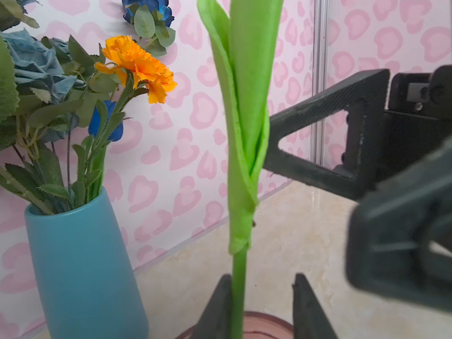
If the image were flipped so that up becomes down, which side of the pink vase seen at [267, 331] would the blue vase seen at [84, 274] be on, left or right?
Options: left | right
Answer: left
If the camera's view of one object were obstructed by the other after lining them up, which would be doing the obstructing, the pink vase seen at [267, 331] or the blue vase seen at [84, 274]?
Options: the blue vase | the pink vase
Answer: the pink vase
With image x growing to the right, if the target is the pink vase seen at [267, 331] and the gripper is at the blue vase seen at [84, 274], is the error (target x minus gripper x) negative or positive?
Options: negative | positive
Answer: positive
